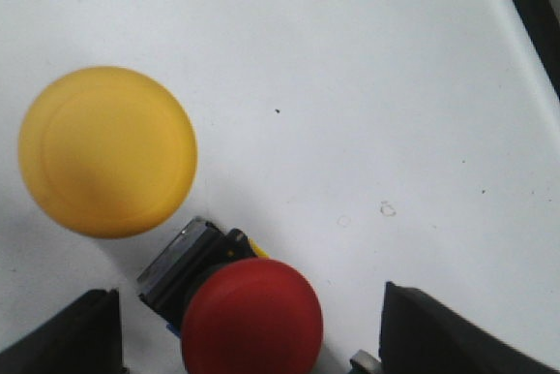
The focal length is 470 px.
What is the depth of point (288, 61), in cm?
19.8
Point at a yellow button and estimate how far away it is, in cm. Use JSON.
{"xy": [107, 145], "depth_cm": 10.4}
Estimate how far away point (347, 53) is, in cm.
20.7
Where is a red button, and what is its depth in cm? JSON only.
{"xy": [251, 327], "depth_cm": 11.9}
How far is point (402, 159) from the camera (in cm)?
22.1
